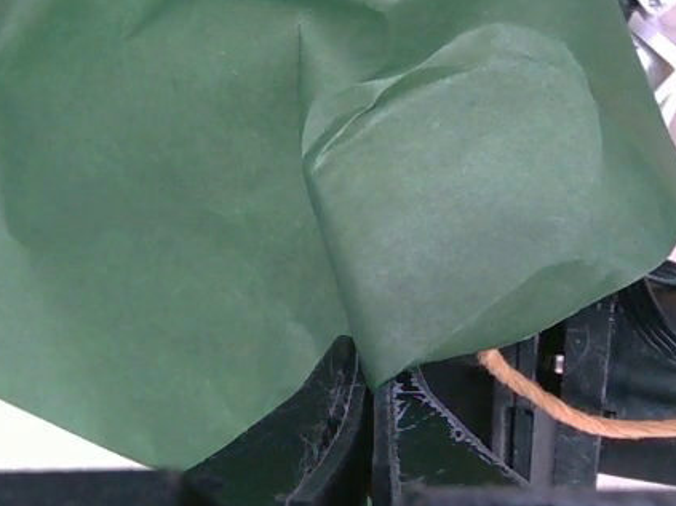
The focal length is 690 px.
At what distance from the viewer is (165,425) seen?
7.72 inches

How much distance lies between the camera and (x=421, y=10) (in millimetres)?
136

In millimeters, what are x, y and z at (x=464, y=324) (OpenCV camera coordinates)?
(21, 12, 113)

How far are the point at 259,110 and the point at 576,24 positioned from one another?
0.08 meters

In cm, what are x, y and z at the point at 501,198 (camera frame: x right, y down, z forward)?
(2.7, -0.9, 11.1)

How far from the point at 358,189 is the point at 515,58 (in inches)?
1.41

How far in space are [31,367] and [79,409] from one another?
0.02 meters

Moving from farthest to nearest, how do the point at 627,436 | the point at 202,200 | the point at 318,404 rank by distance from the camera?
the point at 202,200
the point at 627,436
the point at 318,404

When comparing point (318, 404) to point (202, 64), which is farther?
point (202, 64)

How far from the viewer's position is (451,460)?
0.08 metres

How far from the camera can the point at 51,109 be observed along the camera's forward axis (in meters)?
0.19

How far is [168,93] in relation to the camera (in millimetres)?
176

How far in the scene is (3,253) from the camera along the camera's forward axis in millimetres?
196

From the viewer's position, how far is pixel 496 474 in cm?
7.9

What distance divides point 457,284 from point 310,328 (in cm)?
6.8

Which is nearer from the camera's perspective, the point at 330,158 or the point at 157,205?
the point at 330,158

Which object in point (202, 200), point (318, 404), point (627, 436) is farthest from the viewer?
point (202, 200)

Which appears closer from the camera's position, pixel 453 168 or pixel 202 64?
pixel 453 168

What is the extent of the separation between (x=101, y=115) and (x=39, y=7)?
32 mm

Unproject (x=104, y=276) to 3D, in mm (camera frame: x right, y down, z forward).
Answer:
(-62, 6, 191)

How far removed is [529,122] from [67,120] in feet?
0.41

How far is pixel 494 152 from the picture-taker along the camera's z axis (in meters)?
0.11

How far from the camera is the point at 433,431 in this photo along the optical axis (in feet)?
0.30
